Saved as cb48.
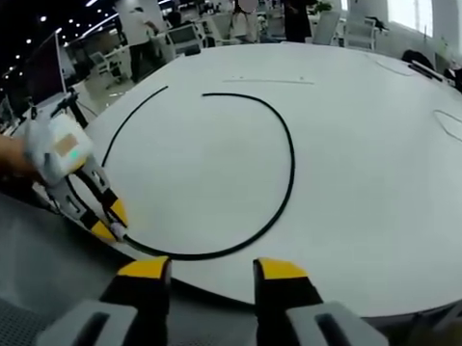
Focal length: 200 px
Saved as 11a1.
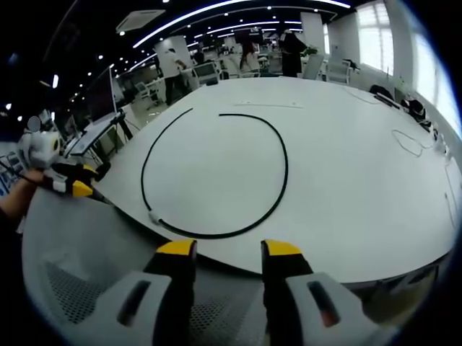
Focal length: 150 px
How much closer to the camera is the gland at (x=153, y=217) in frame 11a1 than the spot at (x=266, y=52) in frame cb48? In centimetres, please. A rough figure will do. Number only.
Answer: 57
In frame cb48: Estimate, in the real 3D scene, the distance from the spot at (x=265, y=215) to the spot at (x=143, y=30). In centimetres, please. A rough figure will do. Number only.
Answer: 415
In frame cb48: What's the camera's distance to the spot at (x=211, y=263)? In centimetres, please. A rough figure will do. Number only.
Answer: 23
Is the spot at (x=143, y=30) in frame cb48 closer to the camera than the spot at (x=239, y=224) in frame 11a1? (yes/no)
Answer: No
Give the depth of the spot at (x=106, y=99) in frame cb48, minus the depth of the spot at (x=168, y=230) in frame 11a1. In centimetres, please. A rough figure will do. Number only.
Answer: 314
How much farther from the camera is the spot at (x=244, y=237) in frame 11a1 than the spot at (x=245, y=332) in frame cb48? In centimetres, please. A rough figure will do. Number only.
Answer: 7
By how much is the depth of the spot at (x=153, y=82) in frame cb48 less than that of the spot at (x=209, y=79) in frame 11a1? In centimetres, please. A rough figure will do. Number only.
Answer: 192
